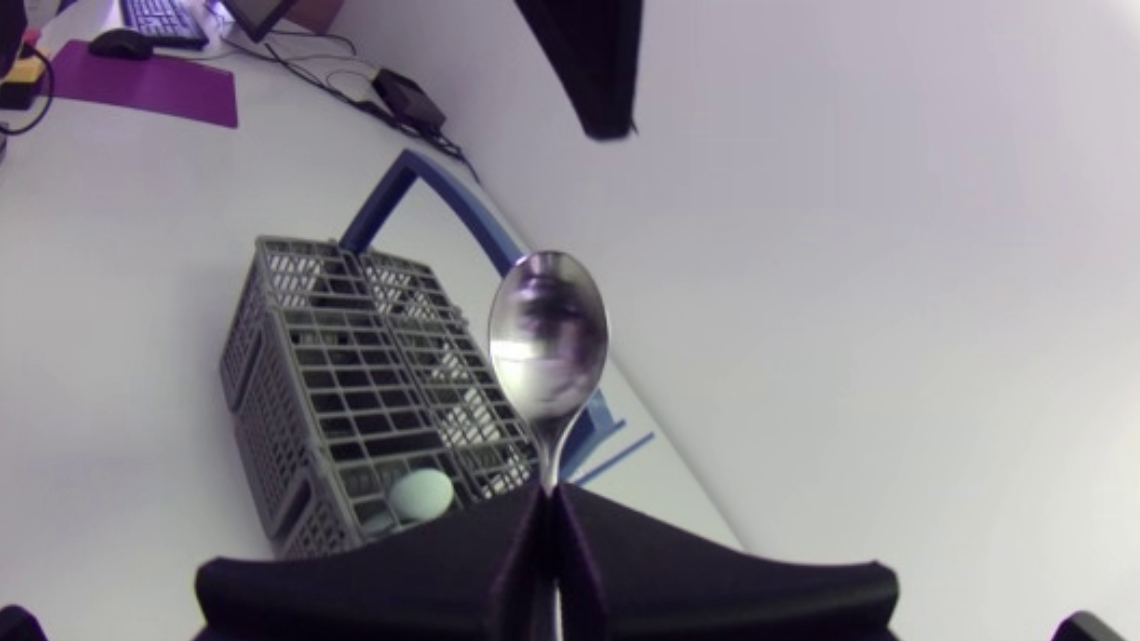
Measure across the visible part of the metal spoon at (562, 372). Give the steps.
True span: about 2.5 cm
Edge pixels: (497, 372), (601, 372)
Span in pixels = 601 - 497 = 104 px
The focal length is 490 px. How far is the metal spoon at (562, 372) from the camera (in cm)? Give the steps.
Distance from the camera = focal length * true span / span in pixels = 490 * 2.5 / 104 = 11.8 cm
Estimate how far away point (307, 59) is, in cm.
90.8
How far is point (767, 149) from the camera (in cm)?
65.8
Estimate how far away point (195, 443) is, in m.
0.261
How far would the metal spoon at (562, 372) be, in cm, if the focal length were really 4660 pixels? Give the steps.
Distance from the camera = focal length * true span / span in pixels = 4660 * 2.5 / 104 = 112.0 cm
